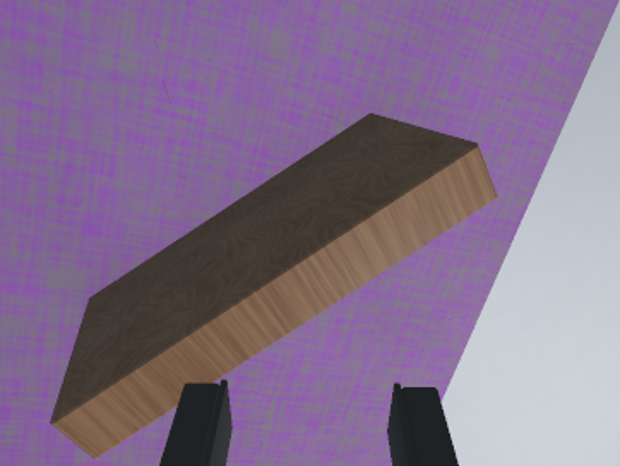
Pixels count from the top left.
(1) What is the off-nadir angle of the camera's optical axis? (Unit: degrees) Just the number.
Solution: 24
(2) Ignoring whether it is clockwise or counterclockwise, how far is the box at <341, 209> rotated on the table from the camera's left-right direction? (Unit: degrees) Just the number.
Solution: 30
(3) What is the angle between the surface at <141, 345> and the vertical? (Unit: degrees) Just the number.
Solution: 0
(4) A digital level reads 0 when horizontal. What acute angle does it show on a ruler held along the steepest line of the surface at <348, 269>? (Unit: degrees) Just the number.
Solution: 0
